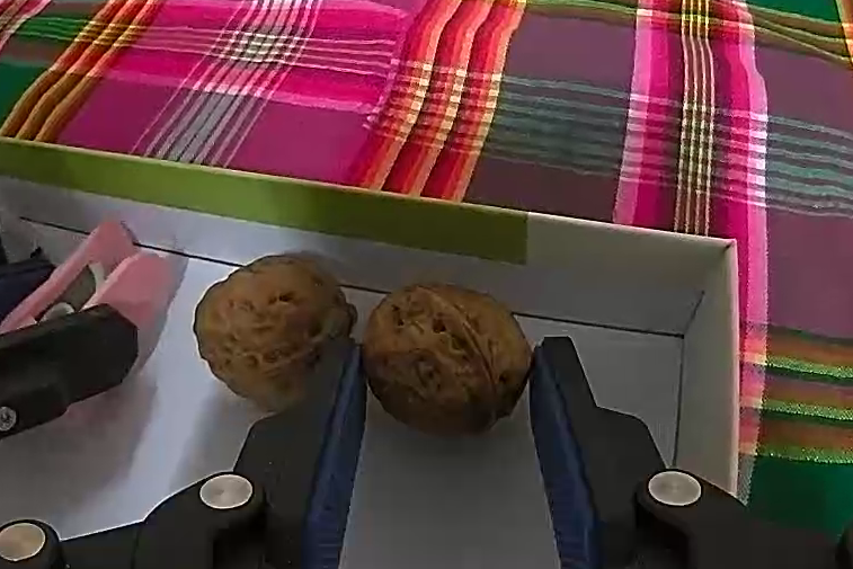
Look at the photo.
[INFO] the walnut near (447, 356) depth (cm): 11.0
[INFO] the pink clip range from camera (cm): 14.7
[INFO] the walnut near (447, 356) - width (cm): 2.8
